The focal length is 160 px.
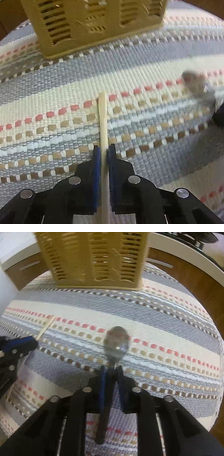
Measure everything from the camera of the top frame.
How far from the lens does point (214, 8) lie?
0.410 m

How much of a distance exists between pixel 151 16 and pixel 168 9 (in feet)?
0.312

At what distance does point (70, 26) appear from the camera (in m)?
0.148

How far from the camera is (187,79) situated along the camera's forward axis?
165 mm

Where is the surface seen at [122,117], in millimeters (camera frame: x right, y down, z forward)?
(10, 5, 146)

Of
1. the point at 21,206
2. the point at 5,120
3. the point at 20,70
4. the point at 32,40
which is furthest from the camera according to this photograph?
the point at 32,40

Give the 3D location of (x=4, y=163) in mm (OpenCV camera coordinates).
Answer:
(-109, 53, 125)

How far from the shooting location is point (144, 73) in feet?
0.548

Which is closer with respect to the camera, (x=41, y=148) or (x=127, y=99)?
(x=41, y=148)

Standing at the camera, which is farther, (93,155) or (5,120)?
(5,120)

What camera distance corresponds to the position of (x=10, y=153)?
130 millimetres

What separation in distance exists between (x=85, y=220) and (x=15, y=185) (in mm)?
75

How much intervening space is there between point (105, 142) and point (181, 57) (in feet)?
0.475

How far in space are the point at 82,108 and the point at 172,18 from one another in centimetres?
22.0

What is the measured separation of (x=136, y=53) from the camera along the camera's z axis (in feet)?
0.590

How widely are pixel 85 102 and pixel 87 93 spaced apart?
0.41 inches

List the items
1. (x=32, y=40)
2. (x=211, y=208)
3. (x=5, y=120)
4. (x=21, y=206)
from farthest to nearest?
1. (x=32, y=40)
2. (x=5, y=120)
3. (x=211, y=208)
4. (x=21, y=206)

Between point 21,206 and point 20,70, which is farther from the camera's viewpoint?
point 20,70

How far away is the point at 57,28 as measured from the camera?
14.4cm

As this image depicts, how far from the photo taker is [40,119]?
0.473ft

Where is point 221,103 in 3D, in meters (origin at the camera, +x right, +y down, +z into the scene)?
(0.130, -0.010, 0.152)

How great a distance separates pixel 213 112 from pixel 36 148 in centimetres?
18.9

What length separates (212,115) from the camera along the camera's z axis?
0.478 ft
